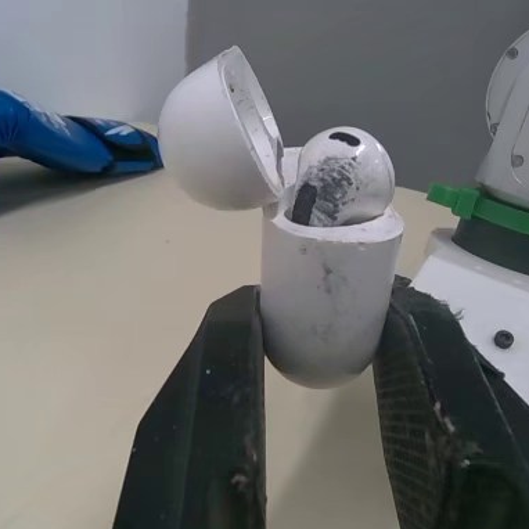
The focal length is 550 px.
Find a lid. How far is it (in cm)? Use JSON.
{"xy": [219, 130], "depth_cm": 7.2}
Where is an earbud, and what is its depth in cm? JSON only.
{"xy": [345, 186], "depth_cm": 7.4}
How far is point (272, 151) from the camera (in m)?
0.08
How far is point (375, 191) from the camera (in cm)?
7.5
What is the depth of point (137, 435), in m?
0.06
